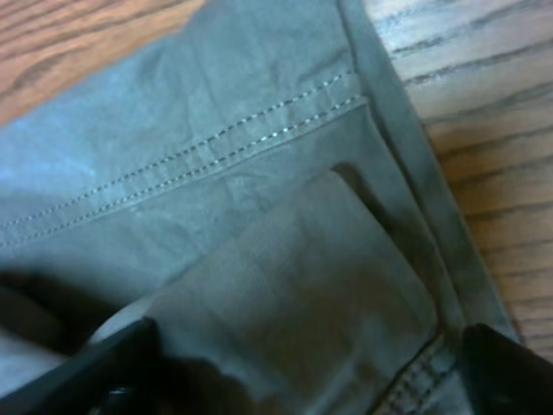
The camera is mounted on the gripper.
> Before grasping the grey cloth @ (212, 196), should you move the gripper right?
no
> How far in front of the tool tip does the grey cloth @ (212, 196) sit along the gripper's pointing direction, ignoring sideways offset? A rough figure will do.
About 4 centimetres.
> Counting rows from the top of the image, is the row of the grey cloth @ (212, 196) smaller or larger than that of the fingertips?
Smaller.
